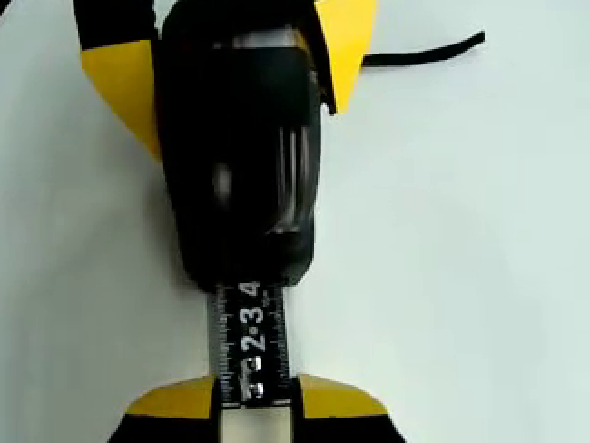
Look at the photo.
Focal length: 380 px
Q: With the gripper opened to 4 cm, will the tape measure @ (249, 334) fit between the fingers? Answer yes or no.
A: Yes.
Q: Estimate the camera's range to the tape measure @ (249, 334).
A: Looking through the camera, the tape measure @ (249, 334) is about 12.1 cm away.
